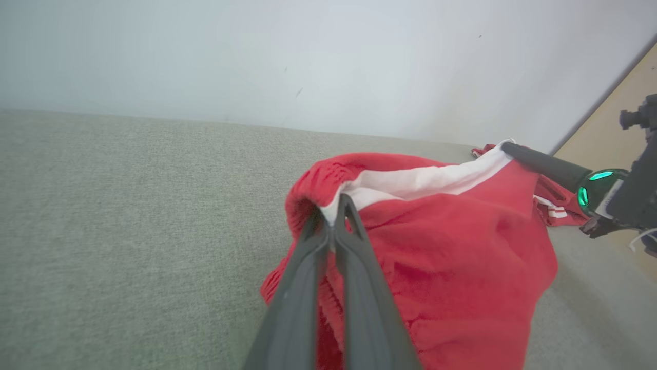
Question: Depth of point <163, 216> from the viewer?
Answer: 164 mm

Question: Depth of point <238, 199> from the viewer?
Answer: 199 mm

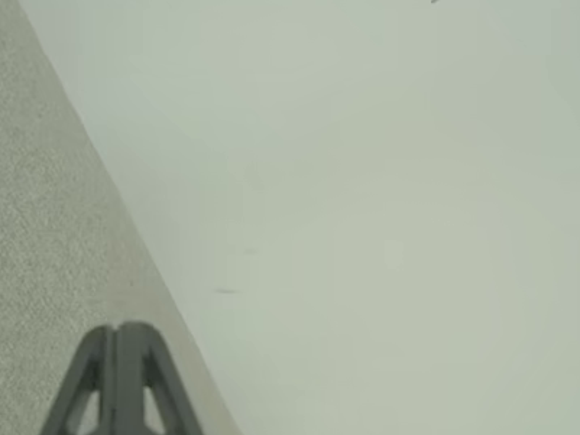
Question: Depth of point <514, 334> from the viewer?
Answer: 745 mm

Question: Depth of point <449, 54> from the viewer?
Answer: 631 mm

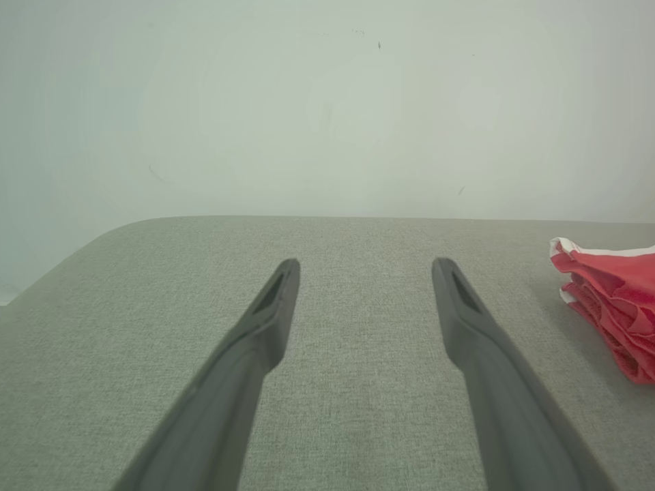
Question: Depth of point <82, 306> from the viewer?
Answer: 321 mm

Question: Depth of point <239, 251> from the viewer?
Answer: 393 mm

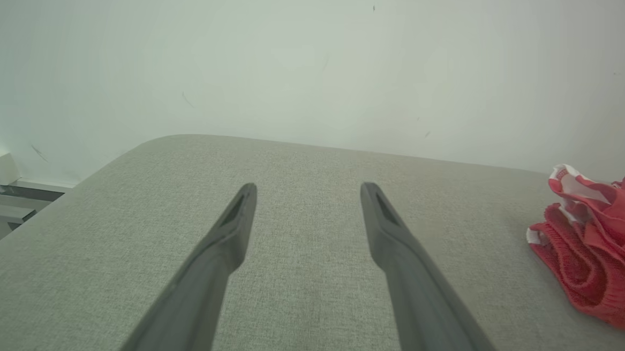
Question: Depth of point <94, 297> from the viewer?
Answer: 187 mm

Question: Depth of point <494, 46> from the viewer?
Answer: 550 mm

